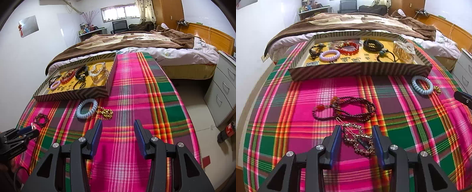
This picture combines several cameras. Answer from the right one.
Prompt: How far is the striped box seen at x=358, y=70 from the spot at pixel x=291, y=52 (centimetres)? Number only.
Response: 29.2

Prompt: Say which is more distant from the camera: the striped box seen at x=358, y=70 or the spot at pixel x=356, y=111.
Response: striped box seen at x=358, y=70

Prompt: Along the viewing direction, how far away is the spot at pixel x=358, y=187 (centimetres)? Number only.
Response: 8.3

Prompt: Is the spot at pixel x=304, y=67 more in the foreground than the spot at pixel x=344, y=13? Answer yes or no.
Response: Yes

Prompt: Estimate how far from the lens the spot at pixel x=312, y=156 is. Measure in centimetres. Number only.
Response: 6.2

